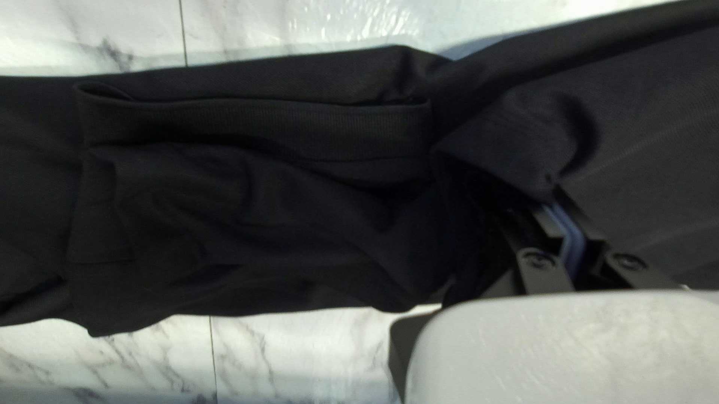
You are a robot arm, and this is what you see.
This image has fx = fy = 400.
the point at <562, 193> vs the point at <318, 145>, which is further away
The point at <318, 145>
What distance separates the point at <305, 212> from the camera?
0.192 metres
Figure out whether the point at <649, 247> or the point at <455, 79> is nearer the camera.
The point at <455, 79>
Which is farther from the spot the photo was taken from, the point at <402, 87> or the point at <597, 267>?
The point at <402, 87>
What distance is there between the point at <597, 267> and the point at <402, 87>?
0.102 metres
